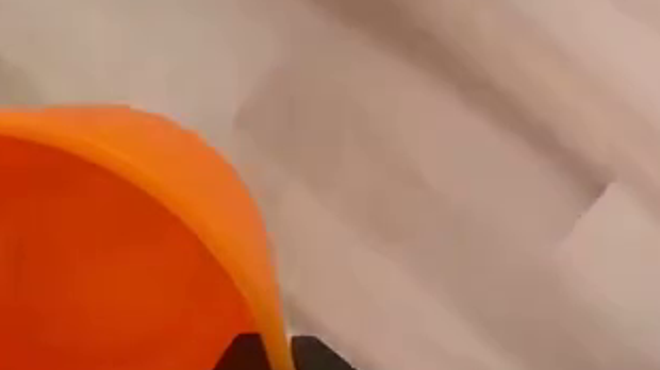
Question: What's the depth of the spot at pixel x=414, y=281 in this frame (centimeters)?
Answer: 33.4 cm.

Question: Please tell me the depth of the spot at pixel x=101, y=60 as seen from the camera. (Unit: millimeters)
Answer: 319 mm.

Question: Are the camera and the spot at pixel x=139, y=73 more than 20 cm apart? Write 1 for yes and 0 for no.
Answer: 1

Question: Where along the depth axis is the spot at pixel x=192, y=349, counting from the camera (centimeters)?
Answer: 15.9 cm.

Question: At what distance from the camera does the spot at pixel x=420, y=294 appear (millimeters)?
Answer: 334 mm.

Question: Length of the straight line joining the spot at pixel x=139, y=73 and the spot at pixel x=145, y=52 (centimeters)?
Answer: 1.0 cm.

